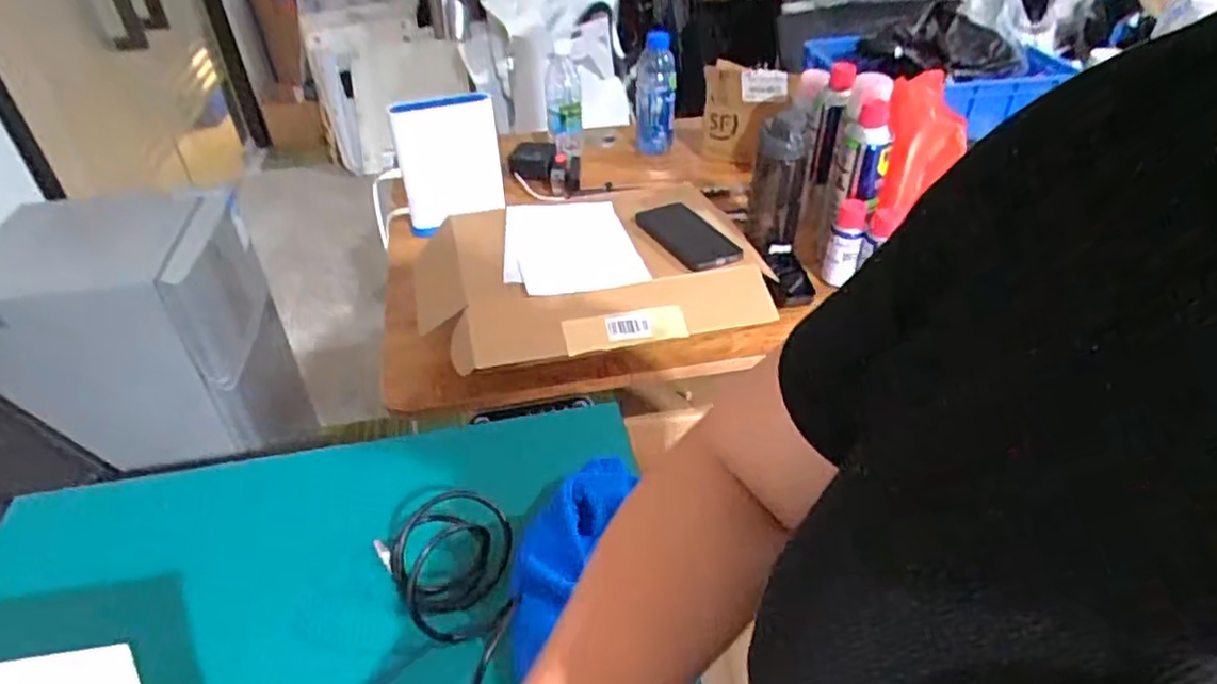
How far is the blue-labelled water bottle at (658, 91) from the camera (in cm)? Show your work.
Opposite edges: (655, 29), (655, 155)
Actual size ~ 21.8 cm
Size in pixels = 155 - 29 = 126 px
Focal length ~ 730 px
Distance = focal length * actual size / size in pixels = 730 * 21.8 / 126 = 126.3 cm
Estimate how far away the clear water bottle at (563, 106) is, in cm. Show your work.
Opposite edges: (559, 39), (567, 159)
Actual size ~ 20.3 cm
Size in pixels = sqrt((567 - 559)**2 + (159 - 39)**2) = 120 px
Distance = focal length * actual size / size in pixels = 730 * 20.3 / 120 = 123.5 cm
